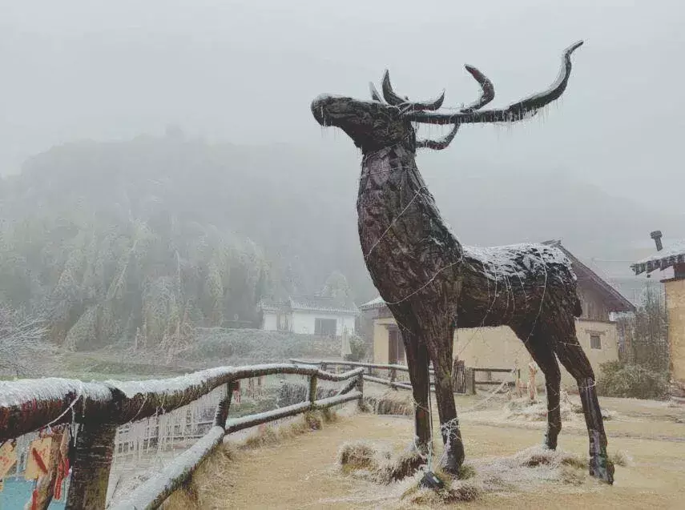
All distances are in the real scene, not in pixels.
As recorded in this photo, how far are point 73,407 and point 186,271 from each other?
1269 inches

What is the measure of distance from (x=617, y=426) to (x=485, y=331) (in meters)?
7.43

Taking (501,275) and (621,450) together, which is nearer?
(501,275)

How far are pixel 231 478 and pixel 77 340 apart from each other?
1045 inches

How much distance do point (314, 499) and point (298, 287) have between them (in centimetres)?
4331

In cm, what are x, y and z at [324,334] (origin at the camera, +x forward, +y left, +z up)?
(3344, 133, -600)

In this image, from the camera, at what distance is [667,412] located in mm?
10031

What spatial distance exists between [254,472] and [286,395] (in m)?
14.1

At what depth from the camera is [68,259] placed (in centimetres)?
2870

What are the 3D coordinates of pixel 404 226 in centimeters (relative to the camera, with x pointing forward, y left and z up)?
(289, -41, 18)

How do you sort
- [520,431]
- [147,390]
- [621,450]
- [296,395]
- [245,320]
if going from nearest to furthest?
[147,390]
[621,450]
[520,431]
[296,395]
[245,320]

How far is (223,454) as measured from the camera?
3.55 meters

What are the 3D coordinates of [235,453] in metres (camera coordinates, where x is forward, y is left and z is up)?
(3.74, 0.91, -1.68)

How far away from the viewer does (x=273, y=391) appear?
19625 mm

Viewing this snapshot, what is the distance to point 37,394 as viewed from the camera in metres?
1.03

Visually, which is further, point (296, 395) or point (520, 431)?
point (296, 395)

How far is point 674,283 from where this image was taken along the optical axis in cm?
1223

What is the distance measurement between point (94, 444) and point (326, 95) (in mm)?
2426

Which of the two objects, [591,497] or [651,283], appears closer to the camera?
[591,497]

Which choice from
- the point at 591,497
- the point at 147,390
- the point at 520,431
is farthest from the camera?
the point at 520,431

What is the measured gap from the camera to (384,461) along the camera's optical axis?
3266 mm

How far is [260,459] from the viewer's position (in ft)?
12.6

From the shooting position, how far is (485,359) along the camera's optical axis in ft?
49.1
